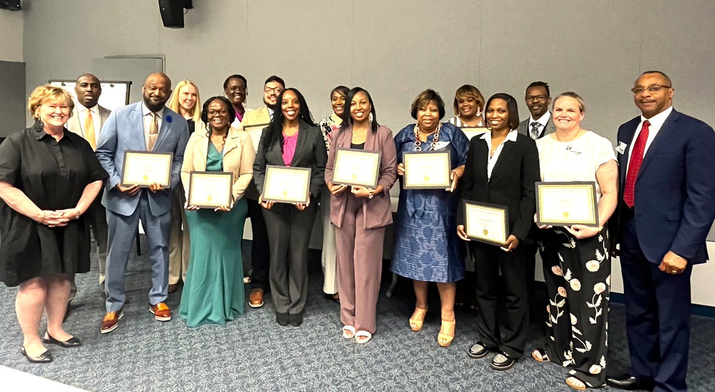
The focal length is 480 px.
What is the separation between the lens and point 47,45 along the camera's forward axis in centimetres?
707

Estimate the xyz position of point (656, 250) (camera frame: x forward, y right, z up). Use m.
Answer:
(2.26, 1.41, -0.26)

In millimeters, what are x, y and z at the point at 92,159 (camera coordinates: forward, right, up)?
(2754, -1524, 212)

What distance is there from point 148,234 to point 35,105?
1.08 meters

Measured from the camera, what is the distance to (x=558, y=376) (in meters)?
2.63

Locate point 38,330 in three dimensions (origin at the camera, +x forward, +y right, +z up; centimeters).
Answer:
(296, -197, -83)

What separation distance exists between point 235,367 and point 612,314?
282cm

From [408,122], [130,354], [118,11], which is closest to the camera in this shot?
[130,354]

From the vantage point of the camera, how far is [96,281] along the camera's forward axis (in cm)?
418

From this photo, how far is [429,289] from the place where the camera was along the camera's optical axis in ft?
13.2

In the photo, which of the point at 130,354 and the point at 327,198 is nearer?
the point at 130,354

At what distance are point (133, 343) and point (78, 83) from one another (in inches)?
83.4

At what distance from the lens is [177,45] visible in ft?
20.5

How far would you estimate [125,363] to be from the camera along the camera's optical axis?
2732 mm

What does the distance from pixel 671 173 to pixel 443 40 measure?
3.09m

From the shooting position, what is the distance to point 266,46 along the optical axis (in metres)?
5.76

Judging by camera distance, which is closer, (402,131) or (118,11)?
(402,131)

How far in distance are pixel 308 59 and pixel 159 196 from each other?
2933 mm

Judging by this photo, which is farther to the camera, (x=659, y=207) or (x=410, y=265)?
(x=410, y=265)

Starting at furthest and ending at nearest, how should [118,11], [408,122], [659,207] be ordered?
1. [118,11]
2. [408,122]
3. [659,207]

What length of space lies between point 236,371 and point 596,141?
7.36 ft

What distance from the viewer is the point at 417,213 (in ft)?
9.71

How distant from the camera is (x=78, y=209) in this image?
104 inches
